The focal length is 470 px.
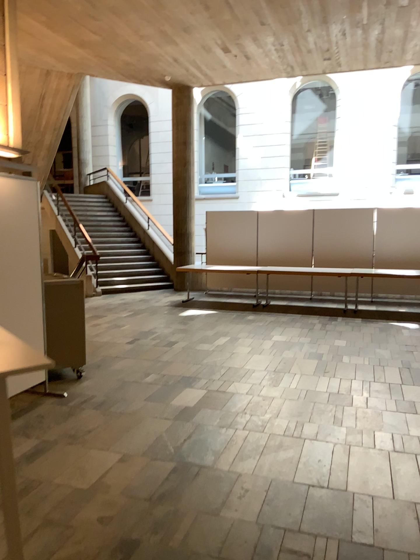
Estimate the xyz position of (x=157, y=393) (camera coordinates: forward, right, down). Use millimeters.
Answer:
(4188, -464, 1077)

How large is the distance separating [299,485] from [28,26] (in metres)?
4.25

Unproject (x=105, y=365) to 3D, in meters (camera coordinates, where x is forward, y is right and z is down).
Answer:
(4.89, -1.09, 0.96)

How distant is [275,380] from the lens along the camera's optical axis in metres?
4.53

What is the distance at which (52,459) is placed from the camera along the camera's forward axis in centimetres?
304

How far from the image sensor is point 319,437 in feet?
11.0

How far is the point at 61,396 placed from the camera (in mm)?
4152

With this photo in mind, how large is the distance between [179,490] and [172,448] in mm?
527

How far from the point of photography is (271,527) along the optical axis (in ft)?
7.73

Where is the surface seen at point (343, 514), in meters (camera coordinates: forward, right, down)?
(2.46, 0.71, 1.27)

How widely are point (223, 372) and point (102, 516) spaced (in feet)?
8.03

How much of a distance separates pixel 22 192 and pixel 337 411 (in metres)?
3.16

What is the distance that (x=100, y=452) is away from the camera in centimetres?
314

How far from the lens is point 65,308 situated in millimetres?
4457

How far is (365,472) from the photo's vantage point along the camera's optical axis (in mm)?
2885

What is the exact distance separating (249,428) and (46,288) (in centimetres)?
220

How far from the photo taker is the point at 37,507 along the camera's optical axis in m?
2.53
